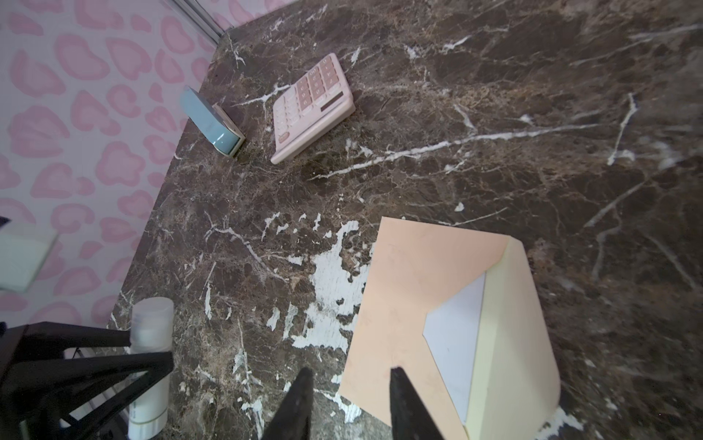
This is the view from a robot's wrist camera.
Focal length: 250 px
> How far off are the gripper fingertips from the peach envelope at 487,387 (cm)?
Around 14 cm.
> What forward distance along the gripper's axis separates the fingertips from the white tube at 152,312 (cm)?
Around 7 cm.
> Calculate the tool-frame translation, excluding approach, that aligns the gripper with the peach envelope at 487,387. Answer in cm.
10 cm to the right and 9 cm down.
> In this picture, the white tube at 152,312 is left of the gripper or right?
Left.
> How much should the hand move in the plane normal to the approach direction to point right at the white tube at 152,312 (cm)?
14 cm to the left and 5 cm down.
